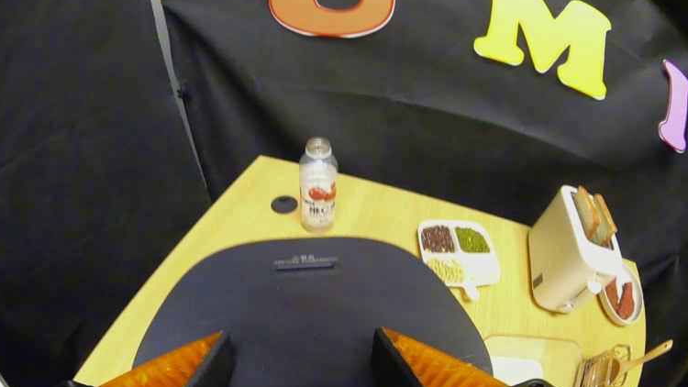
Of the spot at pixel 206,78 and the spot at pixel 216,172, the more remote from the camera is the spot at pixel 216,172.
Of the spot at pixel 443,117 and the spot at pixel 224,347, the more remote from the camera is the spot at pixel 443,117.
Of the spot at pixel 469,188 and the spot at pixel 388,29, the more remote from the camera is the spot at pixel 469,188.
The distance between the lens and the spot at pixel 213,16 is 53.6 centimeters.
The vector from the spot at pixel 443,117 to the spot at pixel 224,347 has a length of 57.9 centimeters.
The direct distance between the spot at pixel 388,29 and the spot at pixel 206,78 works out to 48.5 centimeters.
